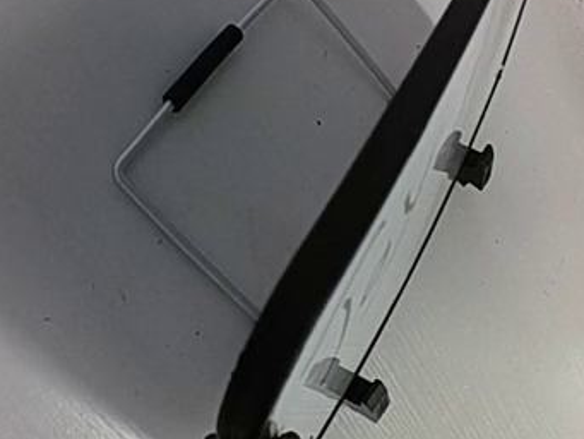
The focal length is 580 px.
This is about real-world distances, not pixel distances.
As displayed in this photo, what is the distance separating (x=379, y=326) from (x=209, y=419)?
0.105 metres

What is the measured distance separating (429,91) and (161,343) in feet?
0.645

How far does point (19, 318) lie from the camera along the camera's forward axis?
0.212m

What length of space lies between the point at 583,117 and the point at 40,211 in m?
0.442

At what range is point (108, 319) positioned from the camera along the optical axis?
0.764 ft

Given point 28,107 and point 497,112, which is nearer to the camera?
point 28,107

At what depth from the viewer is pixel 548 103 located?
1.426 feet

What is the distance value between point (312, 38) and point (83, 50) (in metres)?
0.129

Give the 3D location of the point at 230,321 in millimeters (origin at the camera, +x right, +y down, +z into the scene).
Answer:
(-28, 47, 262)

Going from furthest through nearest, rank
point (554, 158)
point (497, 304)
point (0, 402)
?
1. point (554, 158)
2. point (497, 304)
3. point (0, 402)

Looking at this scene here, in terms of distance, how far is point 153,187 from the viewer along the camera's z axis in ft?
0.822

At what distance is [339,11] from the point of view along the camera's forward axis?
32.5 centimetres

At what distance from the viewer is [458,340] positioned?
0.340 m

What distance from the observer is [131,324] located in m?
0.237

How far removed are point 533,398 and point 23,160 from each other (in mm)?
354

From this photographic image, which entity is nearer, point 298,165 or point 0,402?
point 0,402

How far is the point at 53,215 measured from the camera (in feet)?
0.740

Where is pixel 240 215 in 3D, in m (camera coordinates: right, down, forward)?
(-0.024, -0.002, 0.272)

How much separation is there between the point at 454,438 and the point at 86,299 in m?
0.231

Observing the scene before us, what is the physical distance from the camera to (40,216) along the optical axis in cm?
22.2

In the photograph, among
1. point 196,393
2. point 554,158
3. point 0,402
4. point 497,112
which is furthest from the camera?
point 554,158

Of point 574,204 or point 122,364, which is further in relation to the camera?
point 574,204

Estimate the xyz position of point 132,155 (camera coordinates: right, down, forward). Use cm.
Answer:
(-7.0, -2.8, 24.7)
